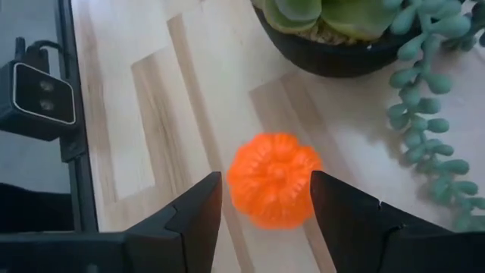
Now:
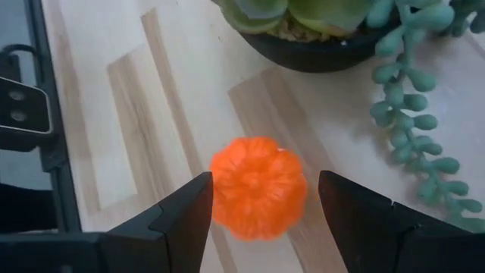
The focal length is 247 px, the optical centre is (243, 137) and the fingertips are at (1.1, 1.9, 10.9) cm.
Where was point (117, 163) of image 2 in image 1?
[136, 156]
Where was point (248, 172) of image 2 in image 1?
[273, 163]
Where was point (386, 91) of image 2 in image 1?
[401, 96]
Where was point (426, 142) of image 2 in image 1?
[438, 144]
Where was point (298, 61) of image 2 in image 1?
[323, 63]
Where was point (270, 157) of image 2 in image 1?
[294, 151]
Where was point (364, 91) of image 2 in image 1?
[379, 97]
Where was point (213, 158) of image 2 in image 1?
[238, 150]
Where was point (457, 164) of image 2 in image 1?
[467, 165]
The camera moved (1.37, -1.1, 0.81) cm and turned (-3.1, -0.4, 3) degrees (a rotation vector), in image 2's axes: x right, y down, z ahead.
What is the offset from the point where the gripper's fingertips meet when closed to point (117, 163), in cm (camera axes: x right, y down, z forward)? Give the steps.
Match in image 1: (136, 156)
Lens distortion: small
Corrected for the turn = (136, 156) rotated by (3.1, 0.4, -3) degrees = (139, 148)
Parallax in x = 139 - 117 = 22 px
Pixels from centre = 139 - 243 = -104 px
Depth = (focal length · move right - pixels from centre · move ahead) / parallax = (247 · 1.37 - (-104) · 0.81) / 22 = (338.39 - (-84.24)) / 22 = 422.63 / 22 = 19.2 cm
Right of the camera = (x - centre x) · depth / focal length = (117 - 243) · 19.2 / 247 = -9.8 cm
Down from the camera = (y - centre y) · depth / focal length = (163 - 137) · 19.2 / 247 = 2.0 cm
From the fingertips = (right, down, depth) - fingertips = (-9.8, 2.0, 19.2) - (1.1, 1.9, 10.9) = (-10.9, 0.1, 8.3) cm
Between the fingers? no
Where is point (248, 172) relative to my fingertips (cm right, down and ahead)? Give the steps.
Match in image 1: (273, 163)
Lens distortion: small
Corrected for the turn = (273, 163) rotated by (3.1, 0.4, -3) degrees = (276, 148)
Parallax in x = 276 - 248 = 28 px
Pixels from centre = 276 - 243 = 33 px
Depth = (focal length · move right - pixels from centre · move ahead) / parallax = (247 · 1.37 - 33 · 0.81) / 28 = (338.39 - 26.73) / 28 = 311.66 / 28 = 11.1 cm
Right of the camera = (x - centre x) · depth / focal length = (248 - 243) · 11.1 / 247 = 0.2 cm
Down from the camera = (y - centre y) · depth / focal length = (172 - 137) · 11.1 / 247 = 1.6 cm
From the fingertips = (right, down, depth) - fingertips = (0.2, 1.6, 11.1) - (1.1, 1.9, 10.9) = (-0.9, -0.3, 0.2) cm
Between the fingers? yes
